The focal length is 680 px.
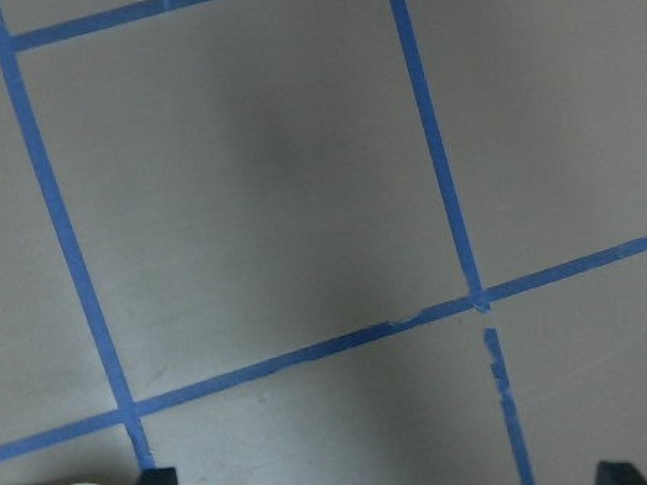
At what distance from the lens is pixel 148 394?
43.9 cm

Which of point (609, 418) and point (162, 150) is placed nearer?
point (162, 150)

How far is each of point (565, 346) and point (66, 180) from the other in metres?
0.348

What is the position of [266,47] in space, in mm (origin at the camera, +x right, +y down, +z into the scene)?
(-36, -123, 428)

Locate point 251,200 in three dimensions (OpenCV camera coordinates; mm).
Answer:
(-46, -27, 435)

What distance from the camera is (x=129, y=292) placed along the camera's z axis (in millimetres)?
431

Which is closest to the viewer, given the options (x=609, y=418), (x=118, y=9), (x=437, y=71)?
(x=118, y=9)

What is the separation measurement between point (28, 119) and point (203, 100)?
0.345ft

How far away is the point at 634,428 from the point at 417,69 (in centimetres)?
29.7

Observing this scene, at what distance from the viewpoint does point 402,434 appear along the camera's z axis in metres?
0.463

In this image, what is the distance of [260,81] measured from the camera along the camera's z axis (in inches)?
16.90

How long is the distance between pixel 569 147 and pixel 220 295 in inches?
10.01

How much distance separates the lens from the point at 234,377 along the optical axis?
17.50 inches

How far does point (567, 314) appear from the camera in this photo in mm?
470

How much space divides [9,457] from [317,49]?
0.324 metres

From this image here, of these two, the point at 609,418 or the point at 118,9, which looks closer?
the point at 118,9

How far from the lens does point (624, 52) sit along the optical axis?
459mm

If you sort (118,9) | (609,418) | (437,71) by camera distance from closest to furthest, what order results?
1. (118,9)
2. (437,71)
3. (609,418)

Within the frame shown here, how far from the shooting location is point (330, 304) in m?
0.448

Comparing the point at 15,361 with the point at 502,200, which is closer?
the point at 15,361

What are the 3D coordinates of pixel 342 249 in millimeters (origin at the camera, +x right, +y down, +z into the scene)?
(13, 5, 446)

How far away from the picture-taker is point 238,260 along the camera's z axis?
1.437 feet

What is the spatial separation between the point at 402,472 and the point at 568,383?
131 mm
